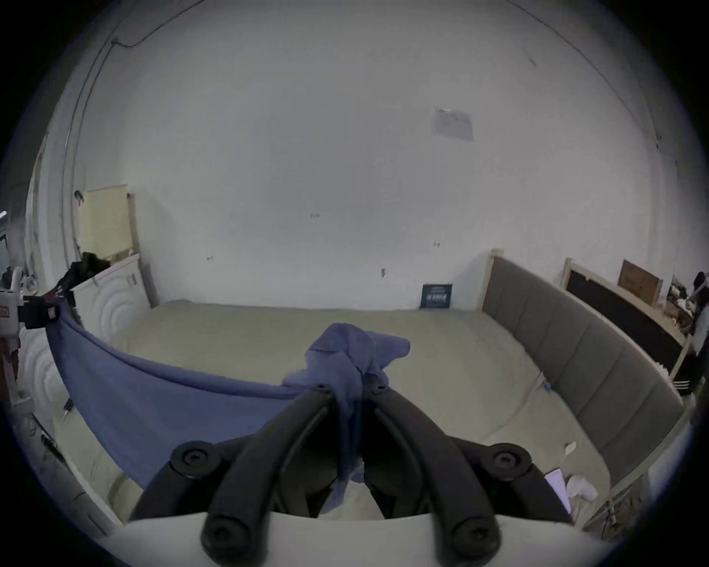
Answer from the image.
The surface at (x=526, y=183) has a depth from the camera of 0.928 m.
The estimated depth of the surface at (x=461, y=164) from the camera is 0.889 m.
The distance of the surface at (x=339, y=144) from the surface at (x=526, y=183) is about 1.161 m.
The scene depth at the surface at (x=339, y=144) is 0.828 m.
Of the surface at (x=241, y=302) and the surface at (x=240, y=371), the one in front from the camera's view is the surface at (x=240, y=371).
